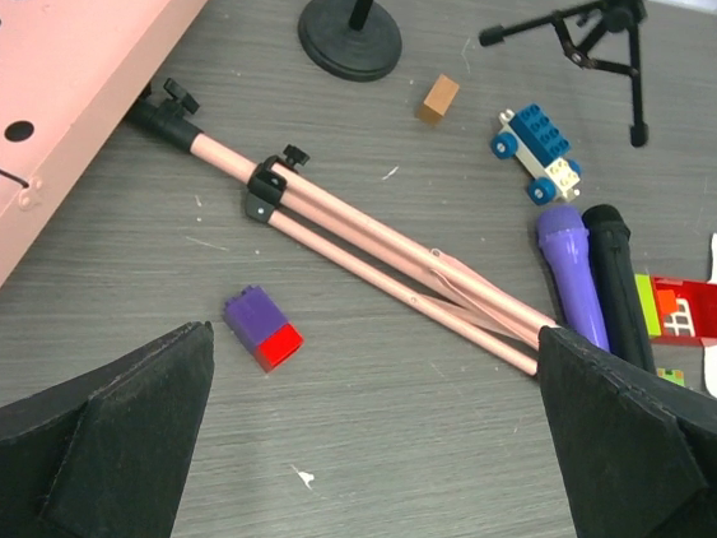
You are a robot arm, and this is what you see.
Measured at the fingertips, my distance to the pink perforated sheet-music holder @ (7, 50) is 43.3 cm.
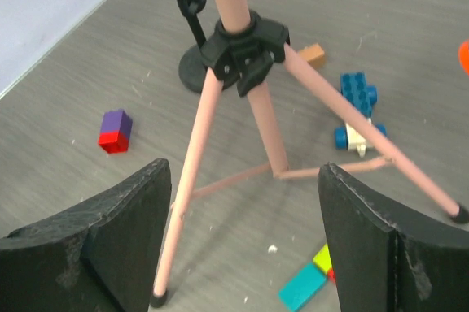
Measured at the fingertips, my distance to the purple-and-red toy brick @ (116, 122) is 42.8 cm.
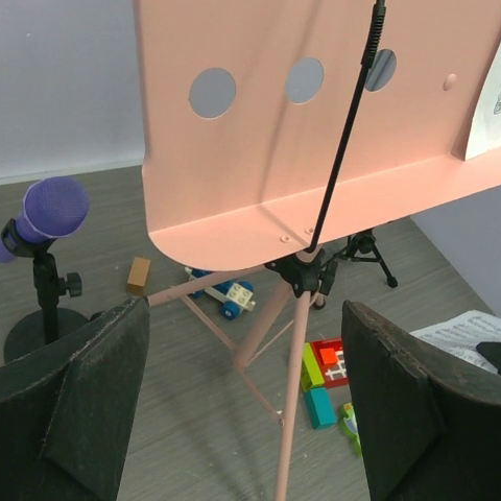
Measured at the fingertips, my distance to the purple-headed microphone @ (53, 213) is 27.9 cm.
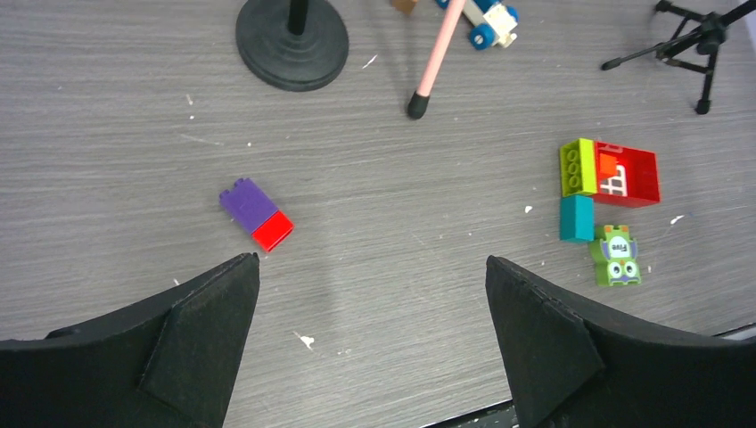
Measured at the fingertips, my distance to the purple-and-red toy brick @ (253, 209) is 20.1 cm.
